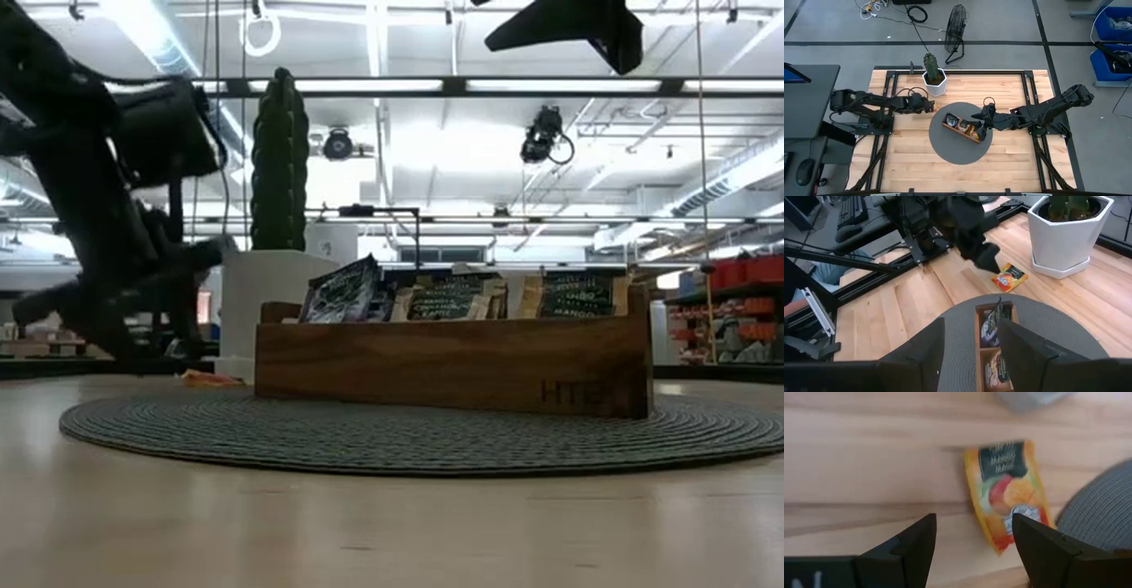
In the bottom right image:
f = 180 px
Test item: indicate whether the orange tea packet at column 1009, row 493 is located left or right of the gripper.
Right.
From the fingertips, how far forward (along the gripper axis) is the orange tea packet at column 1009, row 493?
~0.031 meters.
